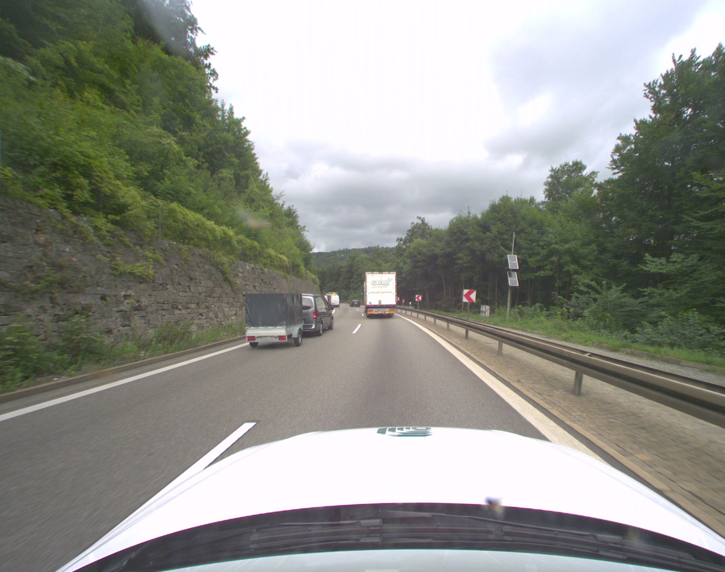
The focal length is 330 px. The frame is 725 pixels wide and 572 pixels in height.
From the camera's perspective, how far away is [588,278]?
1095 inches

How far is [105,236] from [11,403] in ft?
18.6

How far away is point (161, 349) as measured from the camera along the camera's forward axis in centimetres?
1012

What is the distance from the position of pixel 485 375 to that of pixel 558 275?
98.5ft

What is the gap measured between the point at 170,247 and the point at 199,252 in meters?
2.14

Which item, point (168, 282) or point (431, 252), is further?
point (431, 252)

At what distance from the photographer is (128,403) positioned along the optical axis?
18.6 ft

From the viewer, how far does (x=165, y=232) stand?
45.4 feet

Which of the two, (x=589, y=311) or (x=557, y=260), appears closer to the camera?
(x=589, y=311)

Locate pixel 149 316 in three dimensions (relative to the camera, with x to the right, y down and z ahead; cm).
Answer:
(-654, 97, 1119)

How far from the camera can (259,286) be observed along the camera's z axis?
848 inches

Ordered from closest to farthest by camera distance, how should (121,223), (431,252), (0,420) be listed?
(0,420) → (121,223) → (431,252)

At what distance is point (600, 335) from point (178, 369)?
66.3 feet

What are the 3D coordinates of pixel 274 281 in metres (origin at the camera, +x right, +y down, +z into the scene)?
(-6.18, -0.28, 24.96)

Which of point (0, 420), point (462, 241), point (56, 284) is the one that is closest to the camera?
point (0, 420)

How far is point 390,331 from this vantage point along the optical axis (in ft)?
55.1

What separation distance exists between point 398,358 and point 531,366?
11.0 ft

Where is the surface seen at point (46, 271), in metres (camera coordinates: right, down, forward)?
(-7.07, -0.30, 8.45)

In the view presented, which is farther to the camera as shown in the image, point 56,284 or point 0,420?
point 56,284

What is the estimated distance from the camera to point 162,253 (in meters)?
12.9

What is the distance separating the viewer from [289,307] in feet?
37.5

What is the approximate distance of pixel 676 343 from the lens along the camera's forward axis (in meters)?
11.9

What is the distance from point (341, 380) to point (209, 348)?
731 centimetres
